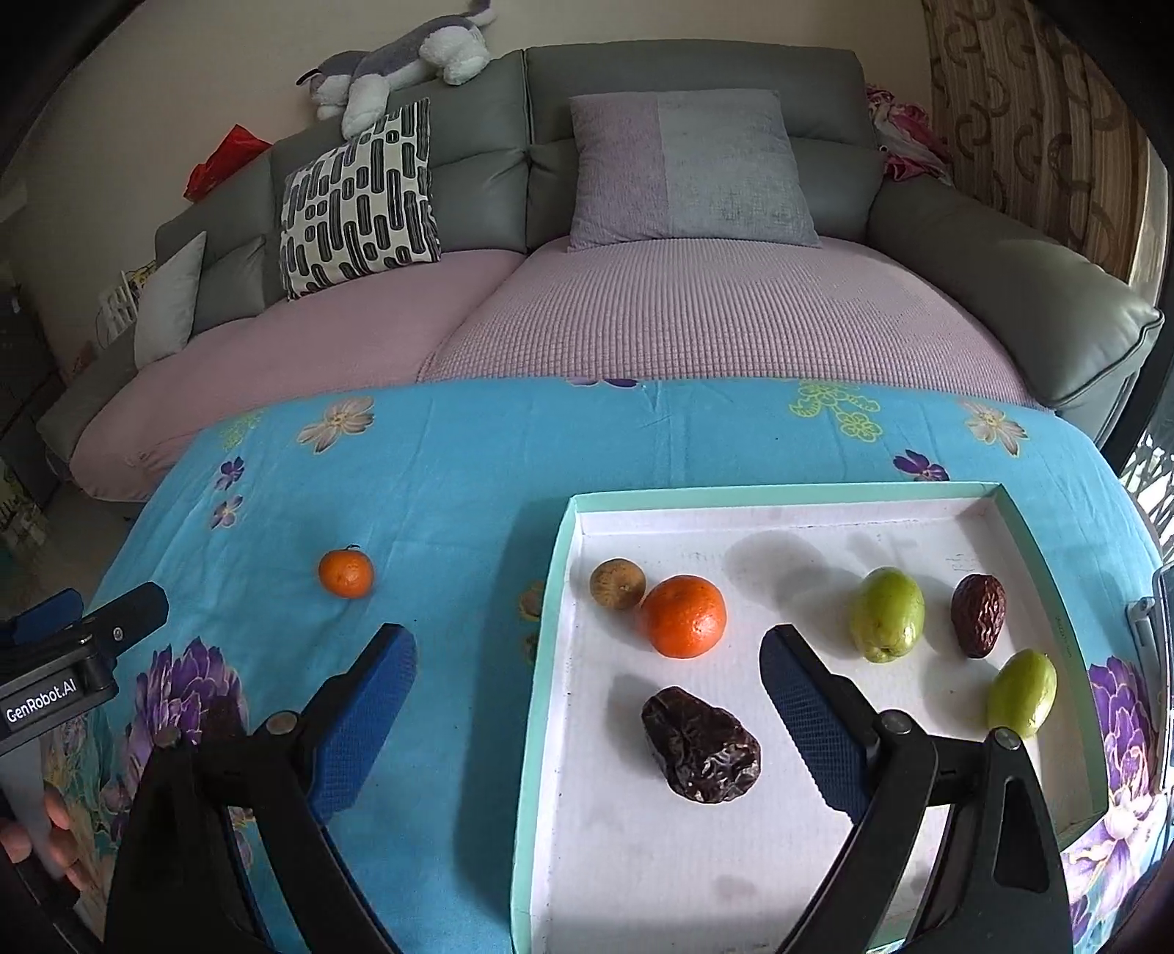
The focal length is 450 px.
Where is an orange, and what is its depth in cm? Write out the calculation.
Location: (682, 610)
Endpoints: (651, 641), (718, 591)
Size in the image = sqrt((718 - 651)^2 + (641 - 591)^2) = 84 px
Real size: about 3.6 cm
Distance = focal length * real size / size in the image = 450 * 3.6 / 84 = 19.3 cm
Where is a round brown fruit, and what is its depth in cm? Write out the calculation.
Location: (617, 581)
Endpoints: (590, 584), (646, 584)
Size in the image = 646 - 590 = 56 px
Real size: about 2.7 cm
Distance = focal length * real size / size in the image = 450 * 2.7 / 56 = 21.7 cm
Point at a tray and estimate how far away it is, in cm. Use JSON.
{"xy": [621, 866], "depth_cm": 13.8}
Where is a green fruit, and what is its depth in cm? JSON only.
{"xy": [886, 621], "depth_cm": 16.1}
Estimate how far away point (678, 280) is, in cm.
48.0
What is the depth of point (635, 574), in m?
0.212
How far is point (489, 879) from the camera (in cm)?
13.8
